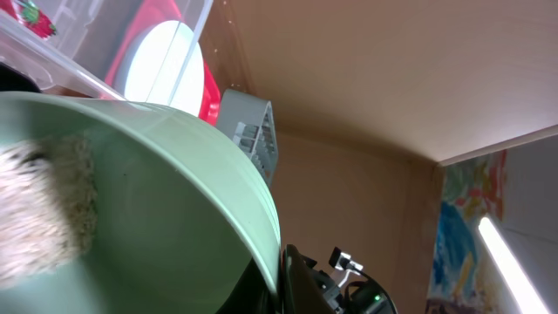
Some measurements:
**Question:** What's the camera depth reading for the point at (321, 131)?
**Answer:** 1.110 m, roughly.

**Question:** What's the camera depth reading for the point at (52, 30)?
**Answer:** That's 0.188 m.

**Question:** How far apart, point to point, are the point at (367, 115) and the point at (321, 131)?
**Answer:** That's roughly 0.267 m.

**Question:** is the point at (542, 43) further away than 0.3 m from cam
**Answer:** yes

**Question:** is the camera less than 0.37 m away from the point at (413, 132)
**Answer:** no

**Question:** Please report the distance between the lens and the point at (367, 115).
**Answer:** That's 0.866 m.

